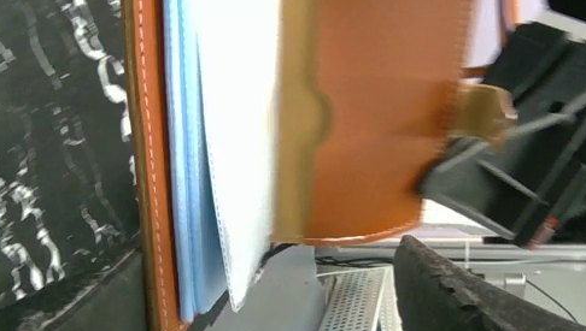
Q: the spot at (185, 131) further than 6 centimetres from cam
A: yes
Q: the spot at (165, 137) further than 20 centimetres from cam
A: no
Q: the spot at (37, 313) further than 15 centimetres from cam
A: no
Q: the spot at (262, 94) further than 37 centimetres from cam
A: no
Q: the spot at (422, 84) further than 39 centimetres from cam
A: no
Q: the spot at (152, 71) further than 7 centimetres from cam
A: yes
